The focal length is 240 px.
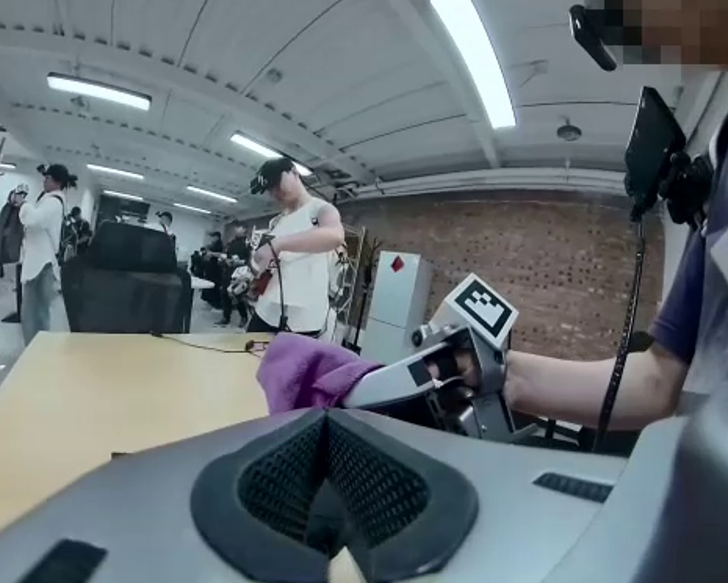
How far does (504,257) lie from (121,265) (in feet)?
10.873

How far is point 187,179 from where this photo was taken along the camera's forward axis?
3943mm

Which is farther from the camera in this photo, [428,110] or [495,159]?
[495,159]

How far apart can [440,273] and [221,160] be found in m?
4.069

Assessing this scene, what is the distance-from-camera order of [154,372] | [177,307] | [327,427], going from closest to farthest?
[327,427]
[154,372]
[177,307]

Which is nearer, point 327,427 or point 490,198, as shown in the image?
point 327,427

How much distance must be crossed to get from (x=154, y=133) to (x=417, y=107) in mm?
3845

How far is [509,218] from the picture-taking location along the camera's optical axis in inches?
105.21

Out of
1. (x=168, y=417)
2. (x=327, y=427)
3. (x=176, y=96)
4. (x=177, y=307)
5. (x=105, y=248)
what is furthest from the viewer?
(x=176, y=96)

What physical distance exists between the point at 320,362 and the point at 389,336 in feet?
8.639

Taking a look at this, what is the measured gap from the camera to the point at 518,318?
8.246 feet

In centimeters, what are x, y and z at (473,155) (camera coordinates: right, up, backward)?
(142.9, 169.2, -270.9)

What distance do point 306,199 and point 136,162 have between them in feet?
17.159

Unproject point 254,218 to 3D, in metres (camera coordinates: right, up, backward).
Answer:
(-2.398, 1.654, -4.754)

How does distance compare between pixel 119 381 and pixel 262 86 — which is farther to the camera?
pixel 262 86

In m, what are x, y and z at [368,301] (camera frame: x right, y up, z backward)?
(0.075, -0.156, -3.640)

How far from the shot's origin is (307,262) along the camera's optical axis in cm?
100.3

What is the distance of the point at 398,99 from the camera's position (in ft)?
6.525

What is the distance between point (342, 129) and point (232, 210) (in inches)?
133.07

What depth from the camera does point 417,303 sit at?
2850 millimetres

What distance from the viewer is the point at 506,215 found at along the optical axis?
2.691 m

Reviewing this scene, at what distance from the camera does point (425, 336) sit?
256 millimetres

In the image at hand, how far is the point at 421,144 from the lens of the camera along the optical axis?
270.9cm
